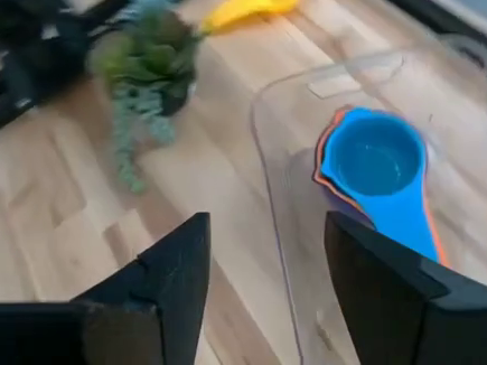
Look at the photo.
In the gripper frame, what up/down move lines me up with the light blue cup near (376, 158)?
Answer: The TCP, moving up or down in the gripper's frame to center on the light blue cup near (376, 158), needs to go 5.0 cm down.
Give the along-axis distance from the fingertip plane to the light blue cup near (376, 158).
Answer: The along-axis distance from the fingertips to the light blue cup near (376, 158) works out to 20.2 cm.
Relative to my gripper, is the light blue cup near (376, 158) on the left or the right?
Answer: Relative to the end effector, the light blue cup near (376, 158) falls on the right.
